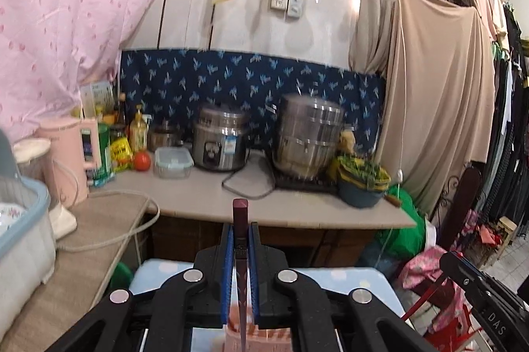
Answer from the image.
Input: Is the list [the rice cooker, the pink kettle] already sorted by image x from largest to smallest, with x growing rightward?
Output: Yes.
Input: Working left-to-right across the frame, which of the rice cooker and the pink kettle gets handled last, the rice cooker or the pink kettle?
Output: The rice cooker.
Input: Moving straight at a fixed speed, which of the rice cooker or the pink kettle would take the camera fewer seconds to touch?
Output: The pink kettle.
